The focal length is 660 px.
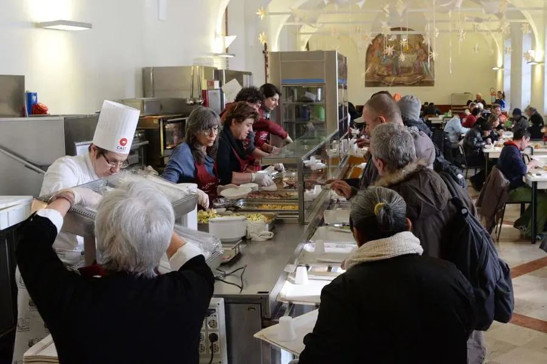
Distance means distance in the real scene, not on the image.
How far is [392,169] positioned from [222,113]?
4531 millimetres

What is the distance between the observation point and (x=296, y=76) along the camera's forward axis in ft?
37.2

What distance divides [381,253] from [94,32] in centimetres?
607

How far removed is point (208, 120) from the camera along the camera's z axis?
4.50 metres

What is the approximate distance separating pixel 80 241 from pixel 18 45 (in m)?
3.56

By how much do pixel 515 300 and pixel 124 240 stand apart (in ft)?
15.8

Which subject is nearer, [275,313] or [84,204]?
[84,204]

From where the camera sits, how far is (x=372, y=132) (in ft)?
11.2

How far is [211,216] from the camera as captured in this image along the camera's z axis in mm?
3939

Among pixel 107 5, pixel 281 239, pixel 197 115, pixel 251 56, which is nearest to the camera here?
pixel 281 239

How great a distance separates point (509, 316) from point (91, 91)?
18.3 ft

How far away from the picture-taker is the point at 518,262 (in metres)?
7.02

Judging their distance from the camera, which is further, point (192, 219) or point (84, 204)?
point (192, 219)

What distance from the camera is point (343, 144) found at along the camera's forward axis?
8.05 meters

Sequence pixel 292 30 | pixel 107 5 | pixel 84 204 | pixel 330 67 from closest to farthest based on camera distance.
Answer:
pixel 84 204
pixel 107 5
pixel 330 67
pixel 292 30

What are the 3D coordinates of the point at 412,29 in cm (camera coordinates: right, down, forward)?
(545, -596, 2583)

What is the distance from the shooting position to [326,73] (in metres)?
11.2

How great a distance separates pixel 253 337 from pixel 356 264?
0.74m

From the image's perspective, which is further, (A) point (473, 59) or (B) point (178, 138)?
(A) point (473, 59)

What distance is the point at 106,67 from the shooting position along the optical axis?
7734 millimetres

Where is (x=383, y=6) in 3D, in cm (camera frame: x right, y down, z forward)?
(209, -333, 1252)

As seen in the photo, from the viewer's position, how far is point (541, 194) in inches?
305

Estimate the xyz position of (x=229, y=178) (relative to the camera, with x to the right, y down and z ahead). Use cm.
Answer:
(-35, -3, 525)
